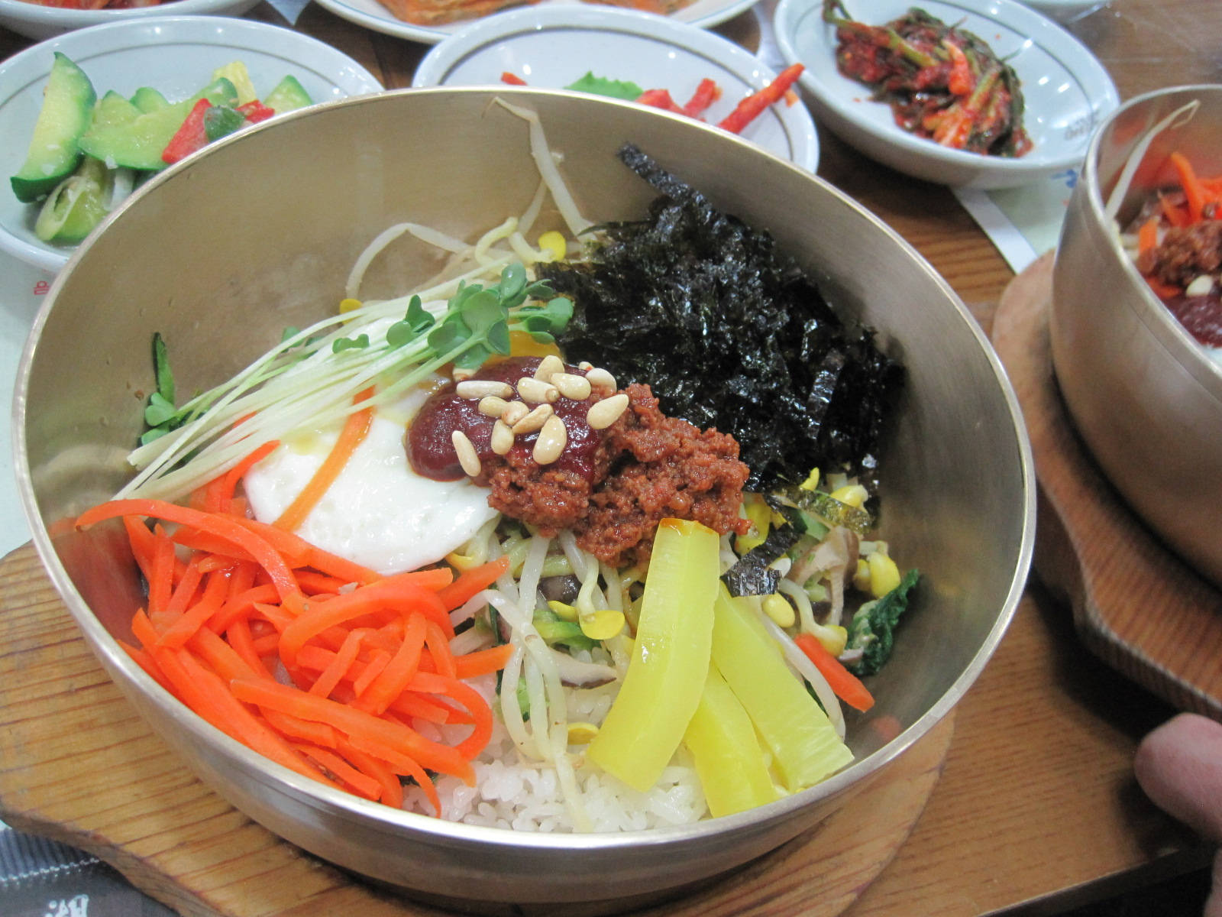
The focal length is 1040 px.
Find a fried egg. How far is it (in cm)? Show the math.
Position in the image: (370, 497)
Edge pixels: (250, 470), (488, 521)
Size in pixels = sqrt((488 - 250)^2 + (521 - 470)^2) = 243 px
True size ≈ 5.0 cm
Distance = focal length * true size / size in pixels = 1040 * 5.0 / 243 = 21.4 cm
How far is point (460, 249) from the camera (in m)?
0.275
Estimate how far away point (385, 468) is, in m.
0.220
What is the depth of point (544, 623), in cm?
21.3
